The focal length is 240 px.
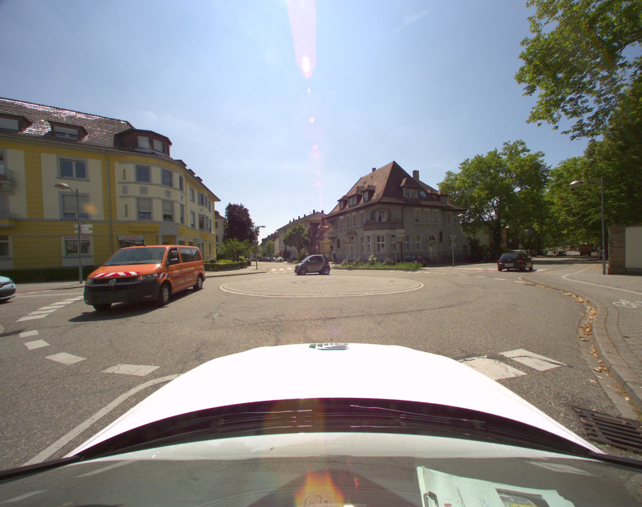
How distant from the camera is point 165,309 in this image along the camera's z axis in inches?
272

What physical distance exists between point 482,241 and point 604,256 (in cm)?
3703

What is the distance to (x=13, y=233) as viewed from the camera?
1881 cm

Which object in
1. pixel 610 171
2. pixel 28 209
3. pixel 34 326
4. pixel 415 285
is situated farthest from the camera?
pixel 28 209

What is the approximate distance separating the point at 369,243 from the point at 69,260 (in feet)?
100

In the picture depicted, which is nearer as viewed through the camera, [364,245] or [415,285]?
[415,285]

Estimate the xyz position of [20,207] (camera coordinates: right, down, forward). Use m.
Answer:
(-24.21, -3.51, 19.07)

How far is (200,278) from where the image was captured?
10605mm

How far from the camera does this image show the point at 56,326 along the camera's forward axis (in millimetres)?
5649

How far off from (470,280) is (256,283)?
11.3m

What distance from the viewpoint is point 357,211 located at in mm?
36057

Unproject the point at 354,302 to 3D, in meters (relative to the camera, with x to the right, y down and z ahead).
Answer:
(0.84, 1.45, 6.98)

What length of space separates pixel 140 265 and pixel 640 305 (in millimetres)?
13755

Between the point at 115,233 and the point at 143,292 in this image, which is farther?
the point at 115,233

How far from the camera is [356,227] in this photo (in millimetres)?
36580

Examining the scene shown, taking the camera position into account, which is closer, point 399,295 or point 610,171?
point 399,295

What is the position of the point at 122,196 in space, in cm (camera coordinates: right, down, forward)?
(-1852, -502, 2194)

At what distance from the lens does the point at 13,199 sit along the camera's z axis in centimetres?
1885

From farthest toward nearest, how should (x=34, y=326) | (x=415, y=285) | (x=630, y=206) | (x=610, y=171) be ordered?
1. (x=610, y=171)
2. (x=630, y=206)
3. (x=415, y=285)
4. (x=34, y=326)

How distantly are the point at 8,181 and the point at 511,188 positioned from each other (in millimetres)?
54443

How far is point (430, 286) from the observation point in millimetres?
10569

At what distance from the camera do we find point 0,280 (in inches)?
339

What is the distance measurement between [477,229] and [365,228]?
27.0 metres
